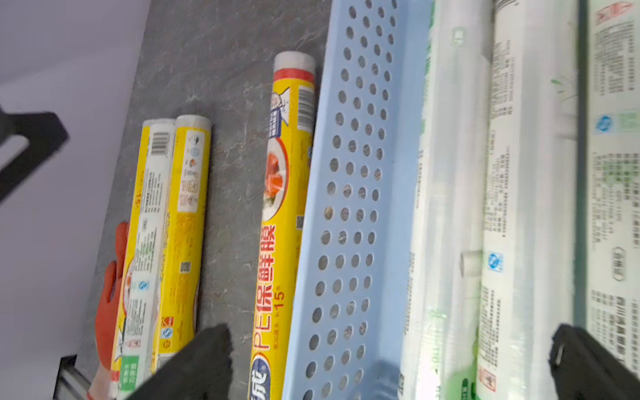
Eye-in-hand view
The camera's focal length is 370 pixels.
Is it pixel [175, 332] or pixel [45, 353] that's closer to the camera? Tell me briefly. Answer: Should be pixel [175, 332].
Give me the depth of the orange glove @ [107, 306]. Report lengths in cm. Answer in a sentence. Answer: It's roughly 59.8 cm from the lens.
Which is at less depth: pixel [507, 325] or pixel [340, 398]? Tell me briefly. Answer: Pixel [507, 325], I think.
Distance of pixel [468, 353] from the lens? Report lengths in cm. Tell me briefly. Answer: Close to 20.4 cm.
Distance of pixel [64, 306] from camera < 30 cm? Answer: No.
